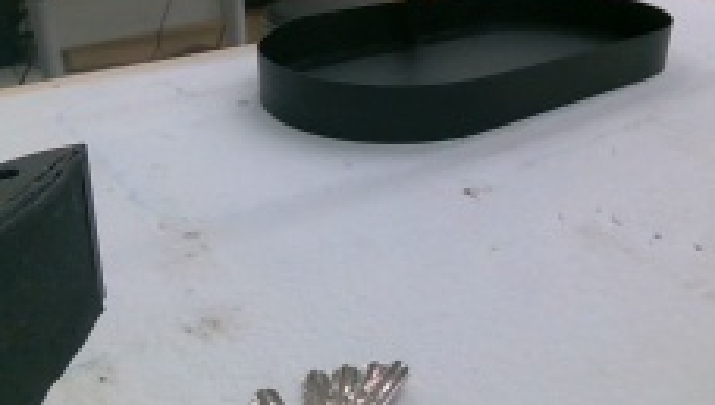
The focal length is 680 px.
Is the surface at (180,208) nearer the camera than the tray at (465,61), or is it the reverse?
Answer: surface at (180,208)
The surface at (233,10) is how far from the camera? (Unit: centimeters) A rough figure will do. Number only.
Answer: 210
Is it the case that the surface at (490,381) lies farther from the camera than the surface at (377,51)? Reply YES or NO.
Answer: NO
Distance from camera: which is greater, the surface at (249,390) or the surface at (584,54)?
Answer: surface at (584,54)
If I'm looking through this camera, how far away is the surface at (371,102)? (Unit: centimeters) A rough figure will do. Number only.
Answer: 33
